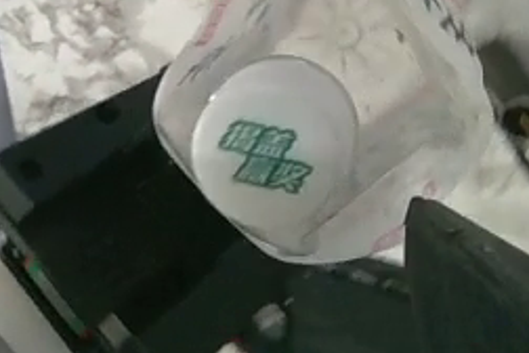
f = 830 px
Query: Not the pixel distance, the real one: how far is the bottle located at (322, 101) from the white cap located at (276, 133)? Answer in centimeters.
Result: Around 1.1 centimeters.
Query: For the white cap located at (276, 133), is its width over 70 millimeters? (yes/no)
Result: No.
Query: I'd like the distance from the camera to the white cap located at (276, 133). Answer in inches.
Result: Around 6.1 inches.
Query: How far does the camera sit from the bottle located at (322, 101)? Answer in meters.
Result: Around 0.155 meters.
